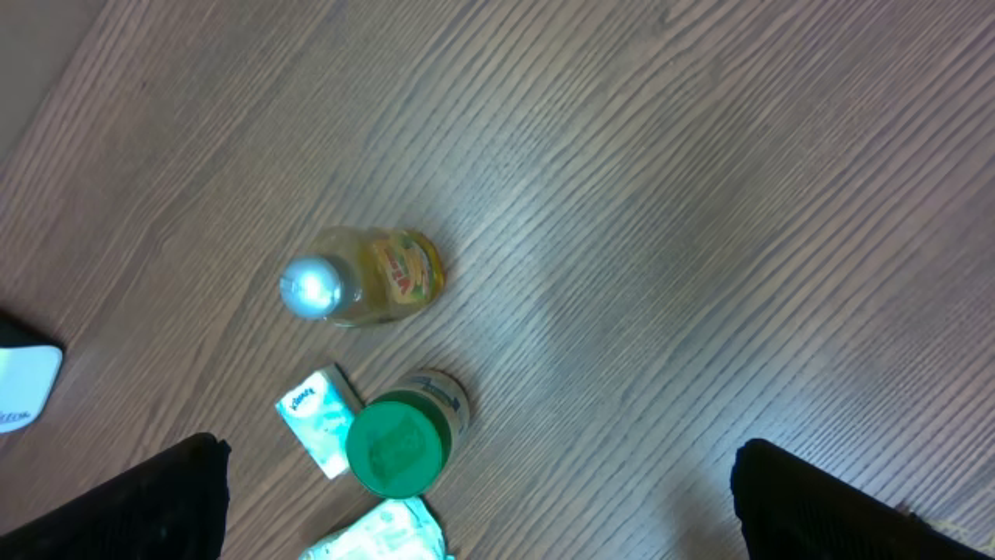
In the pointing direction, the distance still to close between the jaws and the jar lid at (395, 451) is 18cm.
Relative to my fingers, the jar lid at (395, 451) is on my left.
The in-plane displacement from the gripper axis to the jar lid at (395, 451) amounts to 6cm left and 17cm down.
